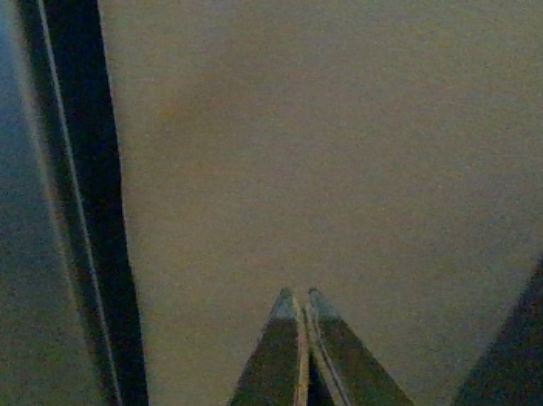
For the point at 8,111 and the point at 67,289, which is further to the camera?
the point at 67,289

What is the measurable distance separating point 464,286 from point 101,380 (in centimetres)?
25.0

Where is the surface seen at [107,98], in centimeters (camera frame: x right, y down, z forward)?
(-9.4, -6.1, 34.7)

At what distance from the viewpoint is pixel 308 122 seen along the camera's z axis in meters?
0.329

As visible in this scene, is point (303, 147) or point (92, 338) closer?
point (303, 147)

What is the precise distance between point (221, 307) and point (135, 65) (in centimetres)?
17.6

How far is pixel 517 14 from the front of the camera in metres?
0.296

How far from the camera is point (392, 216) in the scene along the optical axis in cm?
36.5

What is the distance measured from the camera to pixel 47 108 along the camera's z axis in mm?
311

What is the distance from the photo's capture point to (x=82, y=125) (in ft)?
1.110

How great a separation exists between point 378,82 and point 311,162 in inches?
2.29

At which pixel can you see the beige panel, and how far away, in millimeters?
[389,99], 321 millimeters

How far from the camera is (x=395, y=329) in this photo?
1.377 feet

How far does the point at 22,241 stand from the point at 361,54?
0.216 metres

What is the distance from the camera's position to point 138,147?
1.120 feet

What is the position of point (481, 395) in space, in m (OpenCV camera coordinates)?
(0.150, 0.138, 0.457)

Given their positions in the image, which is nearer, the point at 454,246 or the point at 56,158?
the point at 56,158

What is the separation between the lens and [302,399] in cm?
8.0
